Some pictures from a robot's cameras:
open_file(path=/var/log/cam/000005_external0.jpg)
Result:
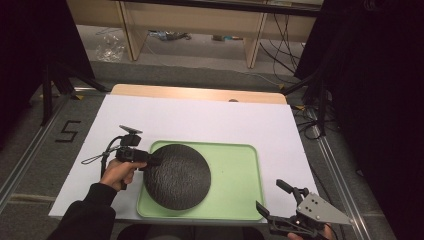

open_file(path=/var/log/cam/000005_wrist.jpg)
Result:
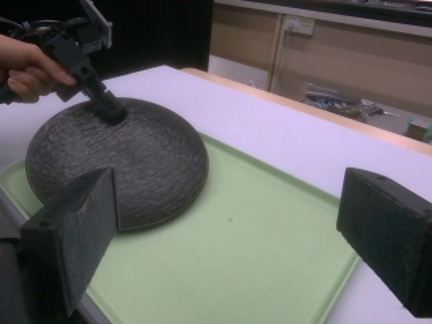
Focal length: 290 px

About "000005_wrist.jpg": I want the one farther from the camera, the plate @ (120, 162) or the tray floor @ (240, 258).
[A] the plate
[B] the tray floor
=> [A] the plate
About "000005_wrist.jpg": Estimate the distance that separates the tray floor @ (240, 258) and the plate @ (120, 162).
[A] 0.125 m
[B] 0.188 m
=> [B] 0.188 m
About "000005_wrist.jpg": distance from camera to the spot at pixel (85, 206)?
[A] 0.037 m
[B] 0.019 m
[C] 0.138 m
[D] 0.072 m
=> [D] 0.072 m
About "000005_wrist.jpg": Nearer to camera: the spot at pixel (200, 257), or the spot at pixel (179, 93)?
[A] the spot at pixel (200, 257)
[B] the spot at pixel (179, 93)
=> [A] the spot at pixel (200, 257)
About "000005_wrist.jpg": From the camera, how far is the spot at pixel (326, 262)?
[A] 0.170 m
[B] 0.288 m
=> [B] 0.288 m
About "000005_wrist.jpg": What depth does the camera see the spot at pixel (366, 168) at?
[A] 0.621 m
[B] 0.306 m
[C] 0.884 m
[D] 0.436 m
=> [D] 0.436 m
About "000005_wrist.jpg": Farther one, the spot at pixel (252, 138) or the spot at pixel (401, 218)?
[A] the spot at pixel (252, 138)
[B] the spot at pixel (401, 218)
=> [A] the spot at pixel (252, 138)
